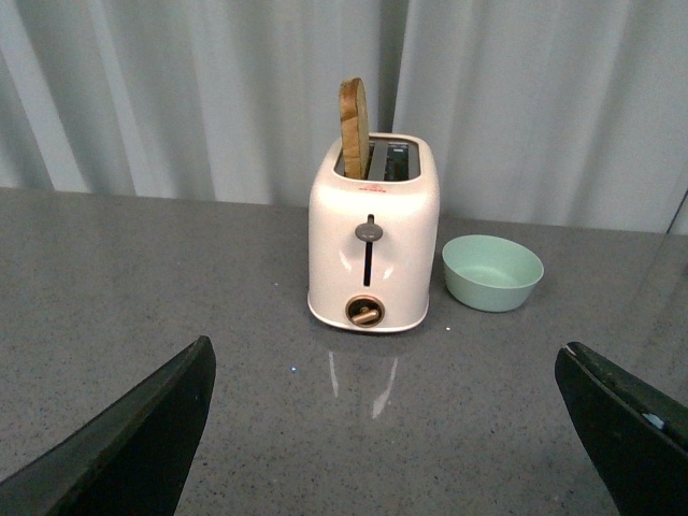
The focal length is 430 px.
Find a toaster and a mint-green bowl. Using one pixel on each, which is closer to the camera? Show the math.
Toaster: at (373, 225), depth ≈ 37.1 cm
Mint-green bowl: at (492, 273), depth ≈ 57.1 cm
Comparison: 37.1 < 57.1
Answer: toaster
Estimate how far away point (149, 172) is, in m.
0.73
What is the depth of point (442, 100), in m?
0.62
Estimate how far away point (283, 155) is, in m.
0.72
